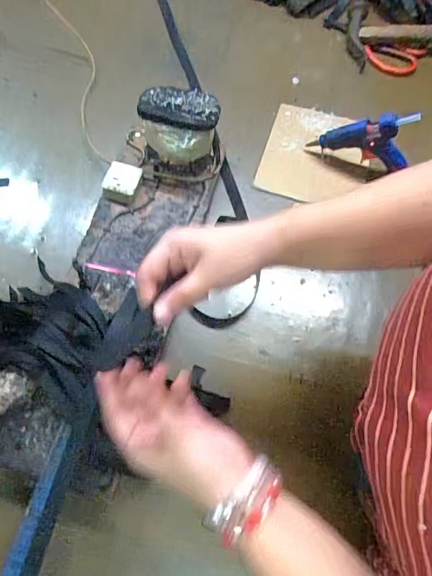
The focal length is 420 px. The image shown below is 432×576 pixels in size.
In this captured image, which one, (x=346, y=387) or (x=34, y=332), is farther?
(x=346, y=387)

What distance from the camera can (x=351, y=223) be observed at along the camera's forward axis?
34.9cm

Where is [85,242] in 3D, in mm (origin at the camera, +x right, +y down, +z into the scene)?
(-176, -60, 556)

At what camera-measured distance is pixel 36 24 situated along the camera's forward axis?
687 mm

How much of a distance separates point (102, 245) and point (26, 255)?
0.11 metres

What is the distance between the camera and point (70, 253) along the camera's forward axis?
576 mm

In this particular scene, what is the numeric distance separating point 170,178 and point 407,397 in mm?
442

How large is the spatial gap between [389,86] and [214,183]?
43.0 cm

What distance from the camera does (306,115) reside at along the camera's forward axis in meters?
0.69

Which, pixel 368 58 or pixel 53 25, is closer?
pixel 53 25

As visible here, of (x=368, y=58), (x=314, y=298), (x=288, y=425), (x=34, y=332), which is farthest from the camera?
(x=368, y=58)

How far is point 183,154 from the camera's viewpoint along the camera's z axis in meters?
0.56

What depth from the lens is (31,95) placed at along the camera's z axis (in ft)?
2.21

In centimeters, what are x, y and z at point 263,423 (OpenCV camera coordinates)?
(5.5, 16.4, 50.4)

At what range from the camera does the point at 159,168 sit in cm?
59.8

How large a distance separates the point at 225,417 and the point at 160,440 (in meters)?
0.22

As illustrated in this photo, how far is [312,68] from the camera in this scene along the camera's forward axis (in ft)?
2.57

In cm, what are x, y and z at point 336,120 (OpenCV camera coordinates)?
(18.2, -25.4, 69.0)

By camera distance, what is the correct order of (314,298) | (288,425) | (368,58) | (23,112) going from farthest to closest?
(368,58) → (23,112) → (314,298) → (288,425)

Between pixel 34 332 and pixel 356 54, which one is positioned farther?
pixel 356 54

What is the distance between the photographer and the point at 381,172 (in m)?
0.67

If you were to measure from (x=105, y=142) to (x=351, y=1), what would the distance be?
49.8 cm

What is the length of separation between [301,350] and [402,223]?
9.49 inches
